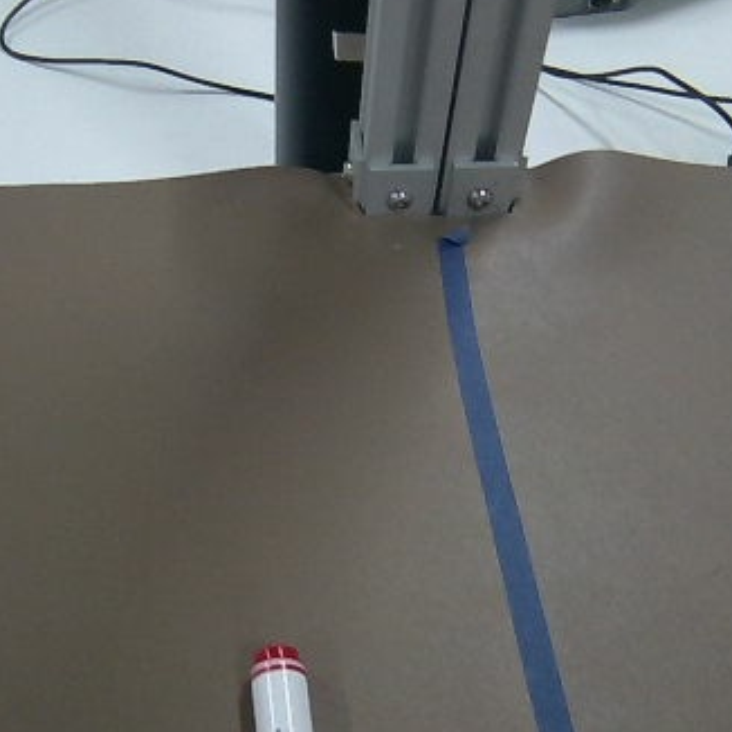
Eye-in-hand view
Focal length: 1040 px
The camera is 28 cm above the table.
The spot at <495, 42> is 8 cm above the table.
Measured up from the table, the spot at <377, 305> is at 0 cm.
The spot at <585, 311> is 0 cm above the table.
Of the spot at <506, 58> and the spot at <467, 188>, the spot at <506, 58> is higher.
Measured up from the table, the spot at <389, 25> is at 9 cm.
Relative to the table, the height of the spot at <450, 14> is 9 cm.
